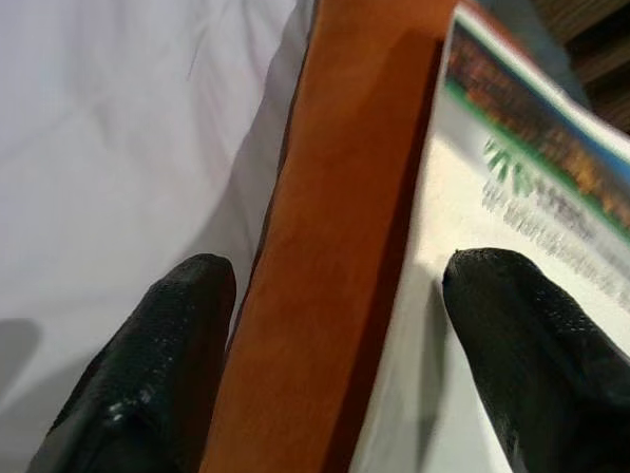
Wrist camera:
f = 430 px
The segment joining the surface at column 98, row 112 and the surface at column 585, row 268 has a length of 7.9 inches.
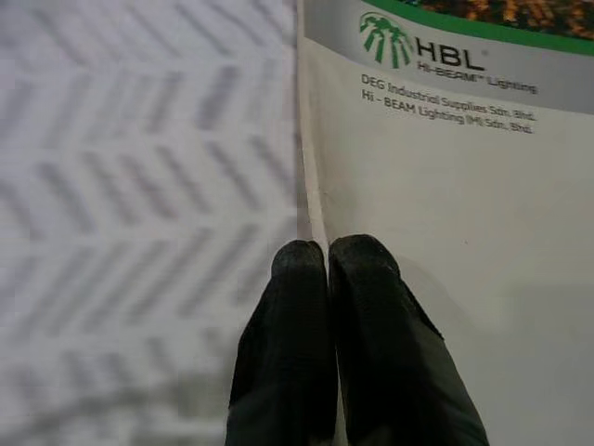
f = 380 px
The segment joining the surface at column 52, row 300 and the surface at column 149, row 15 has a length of 4.3 inches.
